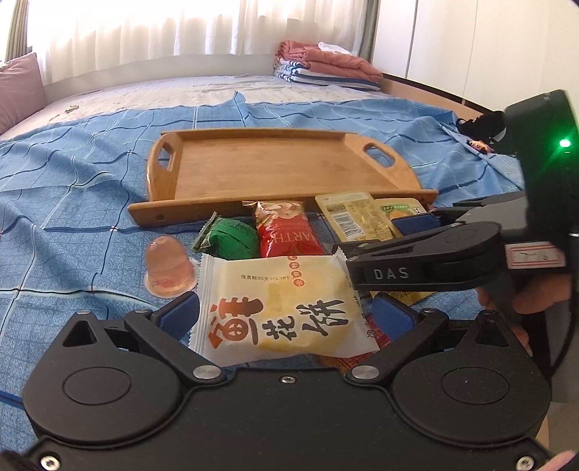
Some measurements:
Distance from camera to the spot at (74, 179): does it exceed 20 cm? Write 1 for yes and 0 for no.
1
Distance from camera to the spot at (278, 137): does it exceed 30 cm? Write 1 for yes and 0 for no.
1
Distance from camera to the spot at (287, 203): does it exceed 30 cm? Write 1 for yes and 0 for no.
0
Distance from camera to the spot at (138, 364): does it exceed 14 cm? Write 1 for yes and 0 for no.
0
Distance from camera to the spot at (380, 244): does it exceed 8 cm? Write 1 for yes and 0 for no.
1
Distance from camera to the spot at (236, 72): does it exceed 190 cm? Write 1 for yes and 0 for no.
0
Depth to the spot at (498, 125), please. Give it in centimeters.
68.3 cm
